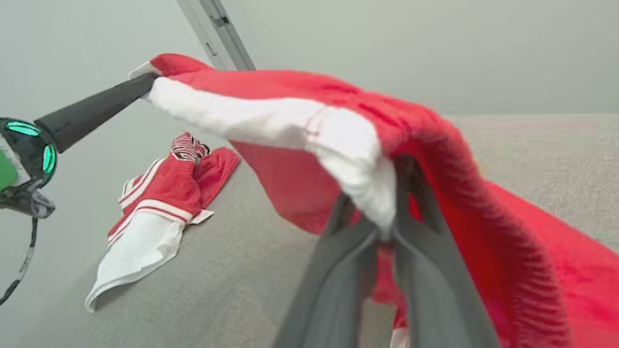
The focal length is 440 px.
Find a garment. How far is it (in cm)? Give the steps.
Position in the image: (170, 193)
Opposite edges: (96, 279), (211, 151)
Span in pixels = sqrt((211 - 96)^2 + (279 - 151)^2) = 172 px
Physical span: about 22.2 cm
Depth = focal length * physical span / span in pixels = 440 * 22.2 / 172 = 56.8 cm
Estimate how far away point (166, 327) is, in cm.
40.4
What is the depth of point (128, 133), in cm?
93.6
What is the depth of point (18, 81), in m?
0.780
